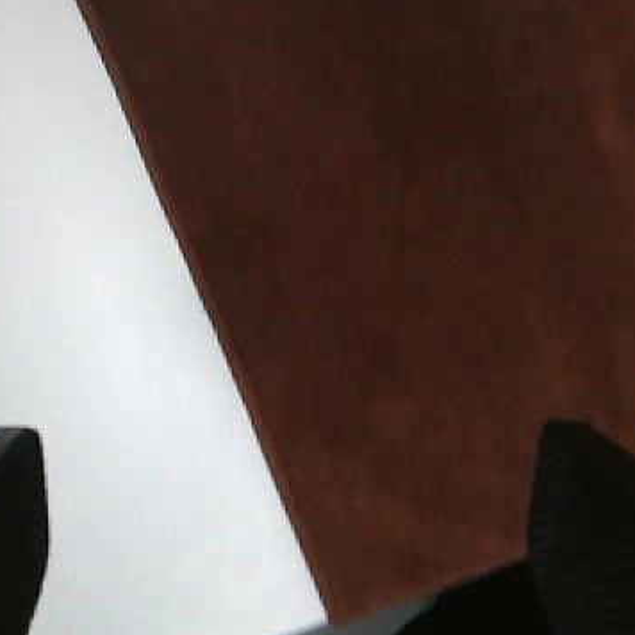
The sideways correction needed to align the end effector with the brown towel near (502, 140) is 72 millimeters to the right.
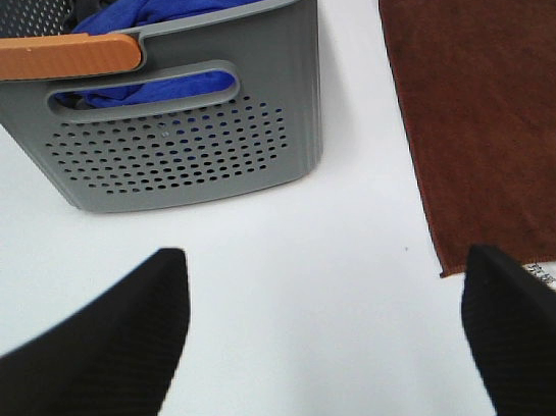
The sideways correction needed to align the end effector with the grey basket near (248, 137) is 53 millimeters to the left.
